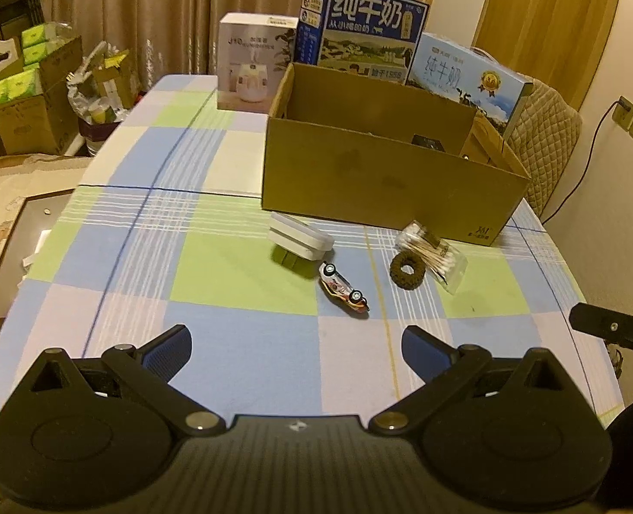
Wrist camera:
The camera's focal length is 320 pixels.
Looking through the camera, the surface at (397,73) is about 55.7 centimeters away.
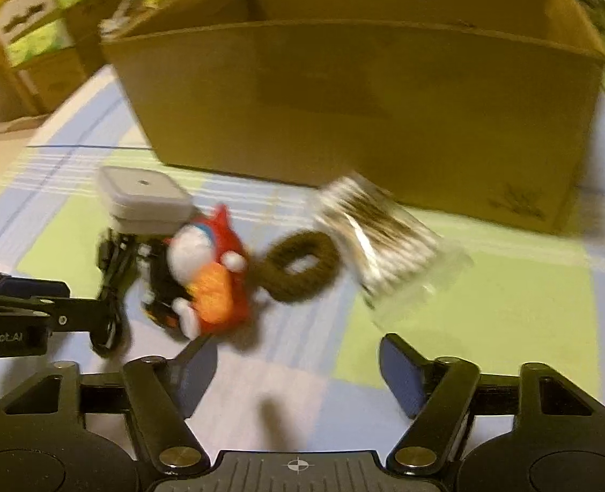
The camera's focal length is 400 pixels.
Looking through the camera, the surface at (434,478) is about 5.3 centimeters away.
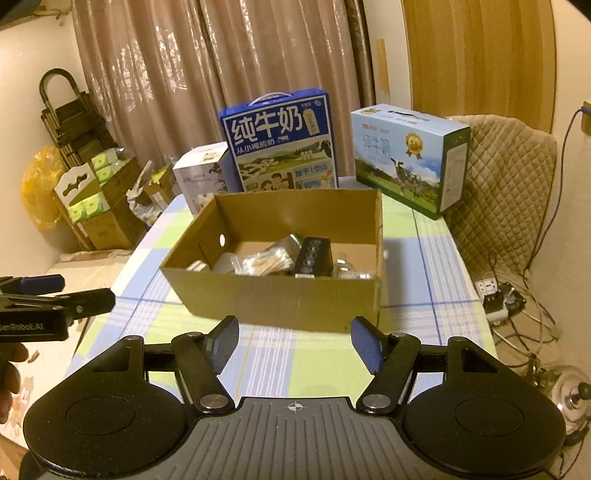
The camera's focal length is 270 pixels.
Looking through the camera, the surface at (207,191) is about 61.8 centimeters away.
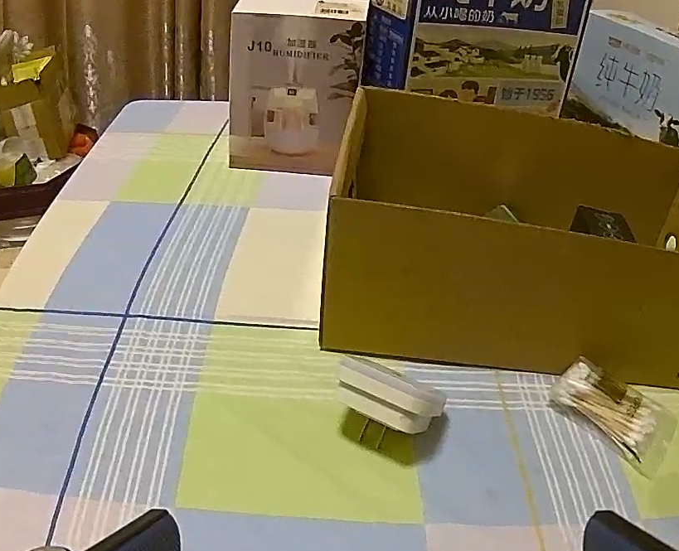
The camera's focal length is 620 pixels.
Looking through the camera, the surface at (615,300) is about 39.5 centimeters away.
